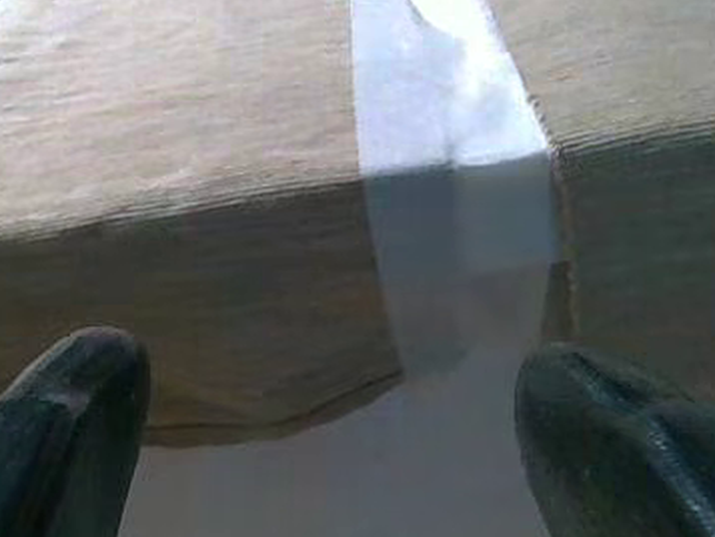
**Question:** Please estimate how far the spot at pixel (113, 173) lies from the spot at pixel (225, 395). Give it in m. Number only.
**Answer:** 0.074

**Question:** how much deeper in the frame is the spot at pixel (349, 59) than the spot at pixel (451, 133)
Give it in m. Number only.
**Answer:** 0.044

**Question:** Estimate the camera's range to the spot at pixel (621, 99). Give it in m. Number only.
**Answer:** 0.201

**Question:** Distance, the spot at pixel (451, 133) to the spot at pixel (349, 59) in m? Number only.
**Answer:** 0.058

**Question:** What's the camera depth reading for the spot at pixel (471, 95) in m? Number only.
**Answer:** 0.215

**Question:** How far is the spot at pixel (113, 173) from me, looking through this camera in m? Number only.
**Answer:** 0.214

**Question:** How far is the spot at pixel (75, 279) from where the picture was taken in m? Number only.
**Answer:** 0.209

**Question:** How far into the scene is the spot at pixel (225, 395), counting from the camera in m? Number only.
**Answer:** 0.241

